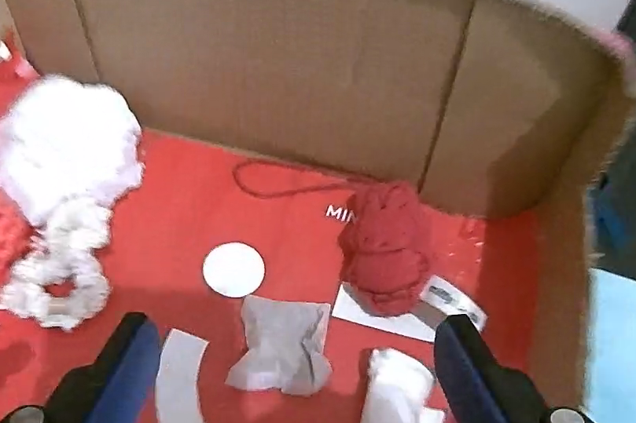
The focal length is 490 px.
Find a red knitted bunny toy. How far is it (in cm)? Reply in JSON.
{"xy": [387, 249], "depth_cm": 22.5}
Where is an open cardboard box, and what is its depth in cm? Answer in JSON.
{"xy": [298, 65], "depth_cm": 23.3}
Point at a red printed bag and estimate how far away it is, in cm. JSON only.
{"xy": [172, 238], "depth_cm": 26.2}
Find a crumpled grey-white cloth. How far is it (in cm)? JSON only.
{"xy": [282, 344], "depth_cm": 21.5}
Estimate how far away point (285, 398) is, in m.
0.211
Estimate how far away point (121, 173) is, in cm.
25.6
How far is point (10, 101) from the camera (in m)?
0.285
